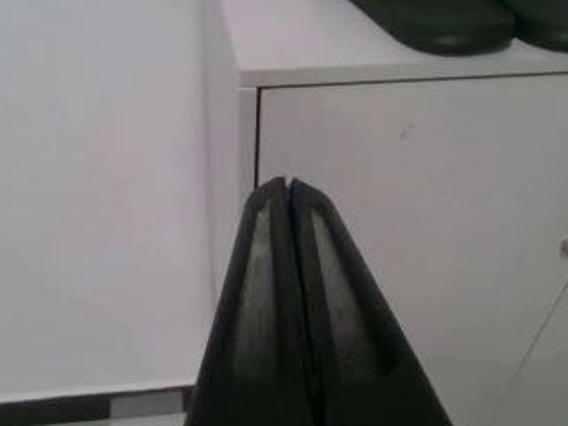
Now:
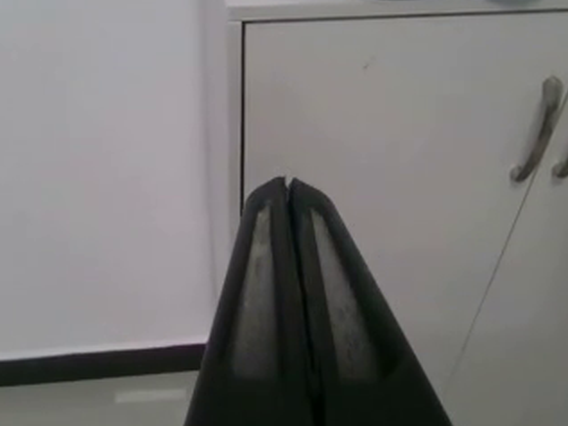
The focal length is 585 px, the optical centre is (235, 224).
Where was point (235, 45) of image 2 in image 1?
[248, 114]
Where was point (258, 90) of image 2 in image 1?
[276, 164]
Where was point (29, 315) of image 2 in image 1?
[15, 358]
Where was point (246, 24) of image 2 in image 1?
[262, 89]
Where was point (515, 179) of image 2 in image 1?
[567, 251]
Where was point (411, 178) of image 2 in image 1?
[449, 252]
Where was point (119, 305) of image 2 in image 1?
[112, 347]
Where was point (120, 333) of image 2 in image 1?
[114, 375]
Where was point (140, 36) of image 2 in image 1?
[135, 68]
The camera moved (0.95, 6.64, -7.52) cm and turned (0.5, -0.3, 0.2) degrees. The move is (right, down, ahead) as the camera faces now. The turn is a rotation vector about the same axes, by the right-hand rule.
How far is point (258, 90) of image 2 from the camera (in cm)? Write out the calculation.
In image 1: (276, 164)
Lens distortion: small
With the camera's turn undone = (276, 164) rotated by (-0.5, 0.3, -0.2) degrees = (279, 169)
Shift in y = 169 - 90 = 79 px
Pixels from centre = 169 - 224 = -55 px
Depth = (focal length * move down - pixels from centre * move ahead) / shift = (585 * 6.64 - (-55) * (-7.52)) / 79 = (3884.4 - 413.6) / 79 = 3470.8 / 79 = 43.9 cm
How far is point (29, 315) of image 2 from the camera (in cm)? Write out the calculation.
In image 1: (15, 358)
Lens distortion: small
With the camera's turn undone = (15, 358) rotated by (-0.5, 0.3, -0.2) degrees = (19, 364)
Shift in y = 364 - 315 = 49 px
Pixels from centre = 364 - 224 = 140 px
Depth = (focal length * move down - pixels from centre * move ahead) / shift = (585 * 6.64 - 140 * (-7.52)) / 49 = (3884.4 - (-1052.8)) / 49 = 4937.2 / 49 = 100.8 cm
